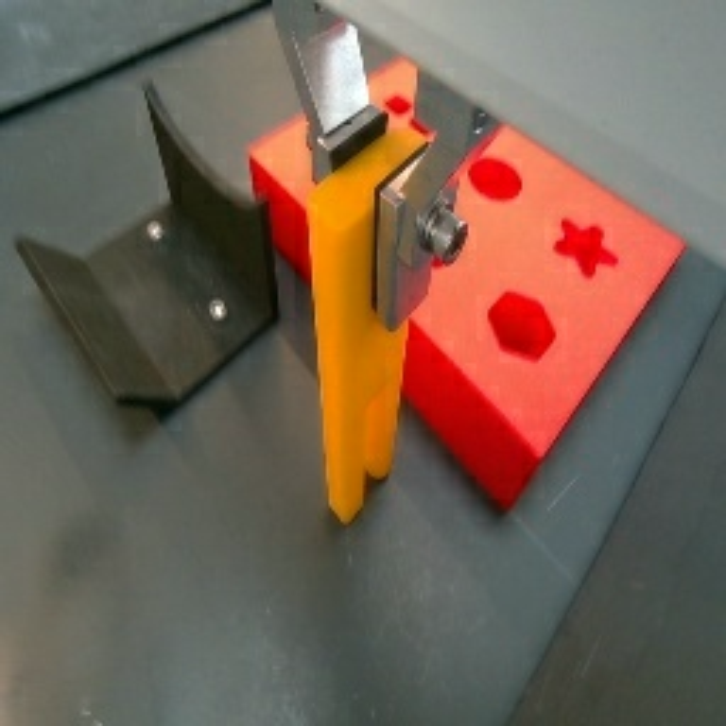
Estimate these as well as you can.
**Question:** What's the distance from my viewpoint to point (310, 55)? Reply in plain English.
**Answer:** The z-distance from the camera to point (310, 55) is 118 mm.

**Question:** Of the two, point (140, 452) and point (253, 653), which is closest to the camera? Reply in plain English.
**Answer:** Of point (140, 452) and point (253, 653), the lower depth value goes to point (253, 653).

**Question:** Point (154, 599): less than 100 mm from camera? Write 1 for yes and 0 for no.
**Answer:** 0

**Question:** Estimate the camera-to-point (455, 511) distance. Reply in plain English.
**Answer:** The range from the camera to point (455, 511) is 242 mm.

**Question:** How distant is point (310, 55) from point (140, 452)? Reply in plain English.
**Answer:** The direct distance between point (140, 452) and point (310, 55) works out to 197 mm.

